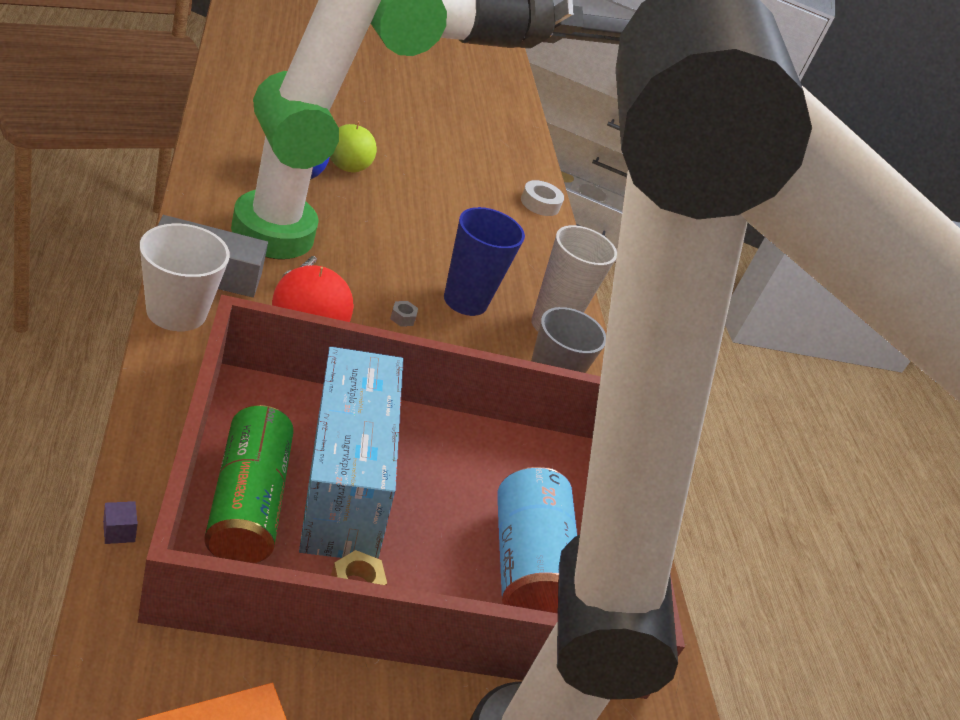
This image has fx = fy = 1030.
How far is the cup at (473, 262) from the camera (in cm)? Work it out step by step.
True size ≈ 11.7 cm
Endpoints: (451, 308), (499, 212)
Size in the image = √((499 - 451)² + (308 - 212)²) = 107 px
Distance = focal length × true size / size in the image = 1030 × 11.7 / 107 = 112.6 cm
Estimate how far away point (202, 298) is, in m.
0.963
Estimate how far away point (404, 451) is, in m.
0.950
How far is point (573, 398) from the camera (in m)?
1.004
